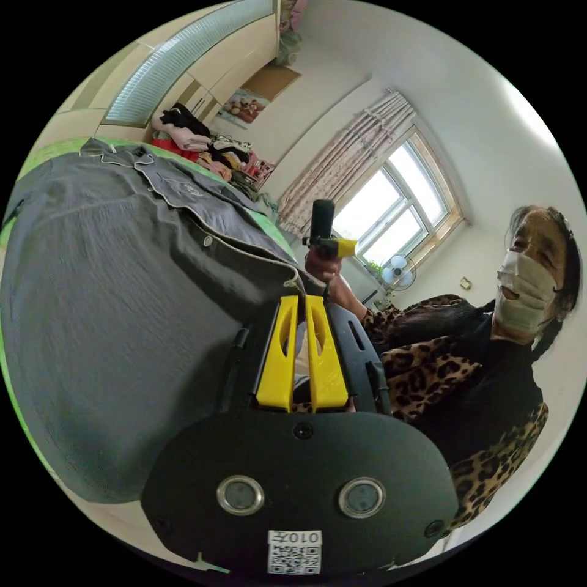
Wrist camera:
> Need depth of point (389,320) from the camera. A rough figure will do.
I'd estimate 37 cm.
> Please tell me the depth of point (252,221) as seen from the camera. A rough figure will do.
The depth is 46 cm.
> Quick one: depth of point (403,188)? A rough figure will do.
It's about 192 cm away.
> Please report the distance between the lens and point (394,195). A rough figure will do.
205 cm.
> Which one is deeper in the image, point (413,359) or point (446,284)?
Point (446,284).
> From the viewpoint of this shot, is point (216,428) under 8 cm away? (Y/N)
Y
